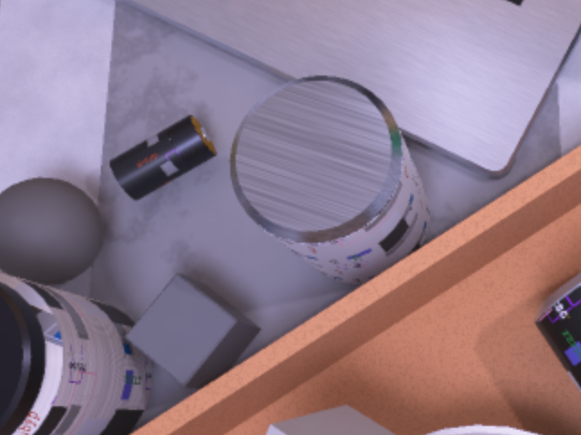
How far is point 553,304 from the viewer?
35.3cm

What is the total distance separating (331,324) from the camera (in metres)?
0.368

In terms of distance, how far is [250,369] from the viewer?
1.224ft

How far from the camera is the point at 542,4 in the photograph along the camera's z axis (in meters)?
0.444

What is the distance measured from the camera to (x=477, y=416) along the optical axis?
0.409 m

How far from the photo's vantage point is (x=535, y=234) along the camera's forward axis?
0.423 m

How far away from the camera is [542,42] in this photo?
43.9 cm

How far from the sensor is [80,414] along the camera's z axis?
398 mm
